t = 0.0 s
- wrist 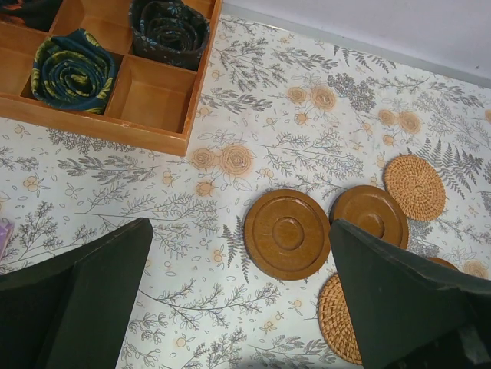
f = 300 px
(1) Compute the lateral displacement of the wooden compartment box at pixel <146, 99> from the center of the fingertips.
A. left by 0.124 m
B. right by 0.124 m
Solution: A
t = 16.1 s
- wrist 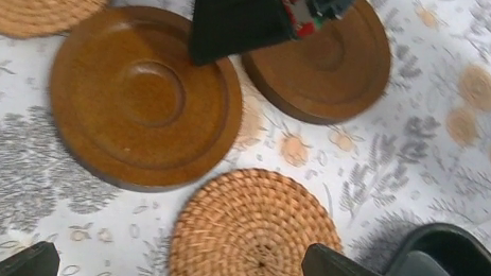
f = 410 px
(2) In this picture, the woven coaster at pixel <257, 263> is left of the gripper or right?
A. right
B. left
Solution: A
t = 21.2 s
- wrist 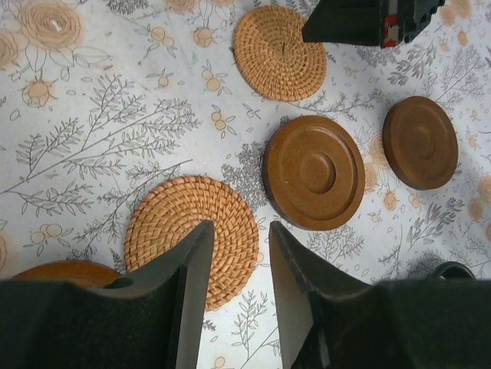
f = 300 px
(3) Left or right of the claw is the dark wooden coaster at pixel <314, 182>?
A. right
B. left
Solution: A
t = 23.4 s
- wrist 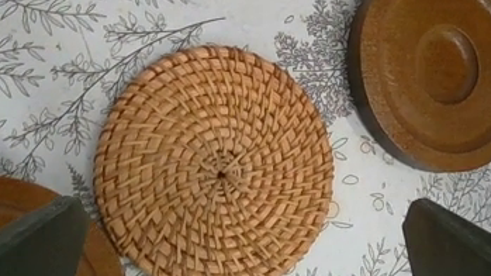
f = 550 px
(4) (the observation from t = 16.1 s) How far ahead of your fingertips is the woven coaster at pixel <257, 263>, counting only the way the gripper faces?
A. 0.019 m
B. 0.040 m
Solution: B
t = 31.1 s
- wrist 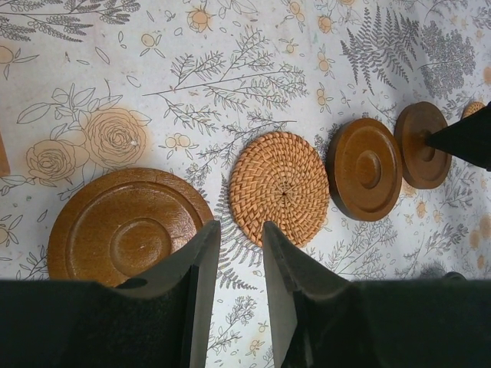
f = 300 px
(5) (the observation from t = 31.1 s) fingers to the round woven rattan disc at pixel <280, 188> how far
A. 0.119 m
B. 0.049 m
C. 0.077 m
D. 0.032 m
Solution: A
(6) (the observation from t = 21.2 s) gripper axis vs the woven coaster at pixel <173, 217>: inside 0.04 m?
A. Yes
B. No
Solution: B
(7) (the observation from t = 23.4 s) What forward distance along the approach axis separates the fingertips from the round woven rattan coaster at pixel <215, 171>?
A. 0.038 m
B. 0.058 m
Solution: B
